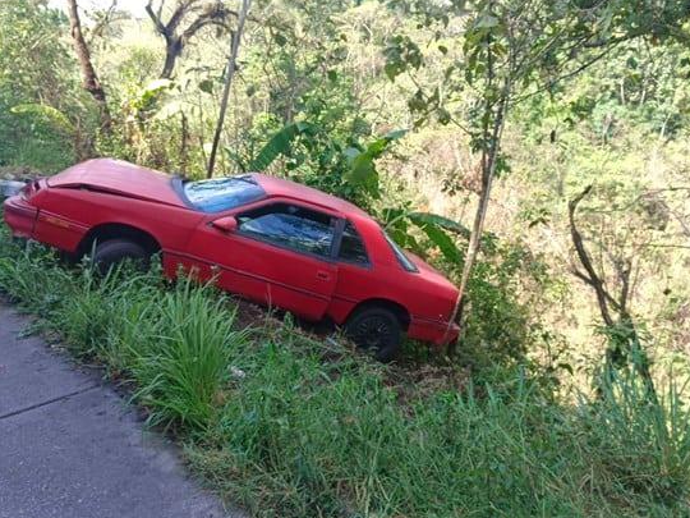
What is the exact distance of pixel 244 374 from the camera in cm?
481

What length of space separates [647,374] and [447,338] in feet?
9.74

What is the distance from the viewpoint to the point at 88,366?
510 cm

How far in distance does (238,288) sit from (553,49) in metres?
3.63

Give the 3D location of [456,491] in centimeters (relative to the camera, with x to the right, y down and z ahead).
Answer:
(56, 117, 366)

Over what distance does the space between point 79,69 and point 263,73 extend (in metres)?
3.95

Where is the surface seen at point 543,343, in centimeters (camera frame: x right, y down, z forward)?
(256, 109, 940)

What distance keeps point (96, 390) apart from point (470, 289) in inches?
221

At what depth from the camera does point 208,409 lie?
4335 mm

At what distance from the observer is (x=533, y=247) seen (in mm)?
13857

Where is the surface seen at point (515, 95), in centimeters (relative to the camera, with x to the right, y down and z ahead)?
(168, -161, 720)

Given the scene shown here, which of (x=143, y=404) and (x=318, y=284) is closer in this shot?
(x=143, y=404)

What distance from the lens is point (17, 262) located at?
6.39 m

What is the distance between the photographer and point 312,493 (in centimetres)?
375

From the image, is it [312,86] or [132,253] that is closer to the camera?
[132,253]

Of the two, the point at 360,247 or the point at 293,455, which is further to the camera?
the point at 360,247

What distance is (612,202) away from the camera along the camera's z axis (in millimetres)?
11760

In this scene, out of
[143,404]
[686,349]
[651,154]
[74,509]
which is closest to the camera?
[74,509]

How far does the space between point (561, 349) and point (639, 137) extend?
39.3 feet

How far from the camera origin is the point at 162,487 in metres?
3.85

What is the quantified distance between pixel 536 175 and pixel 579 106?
922 cm

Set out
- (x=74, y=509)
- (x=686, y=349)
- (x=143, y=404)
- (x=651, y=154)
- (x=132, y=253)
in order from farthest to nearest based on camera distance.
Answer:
(x=651, y=154) → (x=686, y=349) → (x=132, y=253) → (x=143, y=404) → (x=74, y=509)

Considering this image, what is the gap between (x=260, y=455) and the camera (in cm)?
402
